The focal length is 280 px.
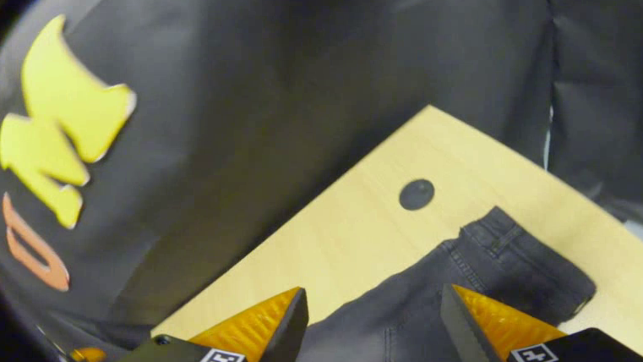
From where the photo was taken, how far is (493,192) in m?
0.290

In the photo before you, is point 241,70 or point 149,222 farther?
point 149,222

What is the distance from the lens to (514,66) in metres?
0.394

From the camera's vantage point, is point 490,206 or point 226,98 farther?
point 226,98

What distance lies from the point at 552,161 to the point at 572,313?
79.0 centimetres

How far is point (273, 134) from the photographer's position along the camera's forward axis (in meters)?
0.413

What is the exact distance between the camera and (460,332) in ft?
0.308

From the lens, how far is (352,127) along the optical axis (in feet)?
1.501

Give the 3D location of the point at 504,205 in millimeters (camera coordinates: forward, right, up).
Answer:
(270, 217, -34)

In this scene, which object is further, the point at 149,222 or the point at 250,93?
the point at 149,222

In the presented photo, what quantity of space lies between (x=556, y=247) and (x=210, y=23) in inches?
20.18

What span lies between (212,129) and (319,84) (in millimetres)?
176

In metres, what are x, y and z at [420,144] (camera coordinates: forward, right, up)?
(0.425, 0.163, 0.071)

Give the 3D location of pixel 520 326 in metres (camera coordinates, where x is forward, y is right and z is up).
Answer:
(0.074, 0.079, -0.071)

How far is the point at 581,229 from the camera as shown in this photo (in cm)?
18.4

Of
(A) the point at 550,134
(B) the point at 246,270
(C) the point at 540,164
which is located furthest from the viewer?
(C) the point at 540,164

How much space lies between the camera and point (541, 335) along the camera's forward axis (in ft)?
0.204

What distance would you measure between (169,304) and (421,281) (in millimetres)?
669

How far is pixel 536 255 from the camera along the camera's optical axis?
0.200 metres

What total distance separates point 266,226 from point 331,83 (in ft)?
1.075

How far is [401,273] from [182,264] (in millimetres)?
458

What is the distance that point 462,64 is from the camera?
408 mm

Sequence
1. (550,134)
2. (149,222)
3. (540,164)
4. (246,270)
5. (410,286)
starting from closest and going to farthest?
(410,286) < (149,222) < (246,270) < (550,134) < (540,164)
